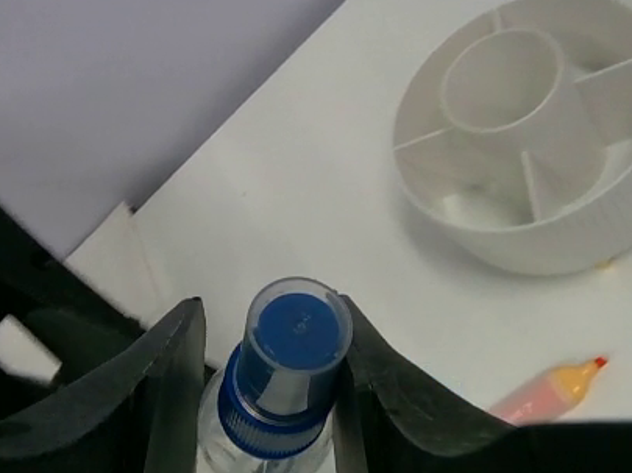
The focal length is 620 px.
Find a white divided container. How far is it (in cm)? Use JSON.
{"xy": [537, 144], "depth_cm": 29.3}
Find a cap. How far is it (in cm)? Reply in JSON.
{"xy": [276, 394], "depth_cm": 11.6}
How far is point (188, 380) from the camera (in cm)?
12.1
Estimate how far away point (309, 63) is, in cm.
59.0
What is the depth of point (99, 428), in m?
0.073
